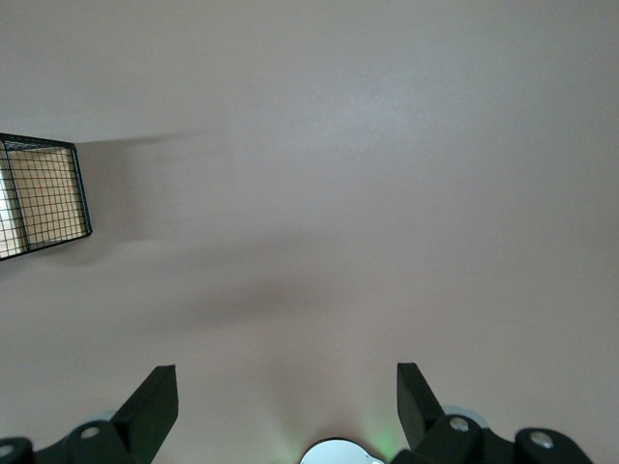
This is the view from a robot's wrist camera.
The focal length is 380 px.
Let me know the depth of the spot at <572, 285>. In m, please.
0.654 meters
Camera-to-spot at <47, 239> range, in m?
0.603 meters
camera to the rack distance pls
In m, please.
0.575 meters
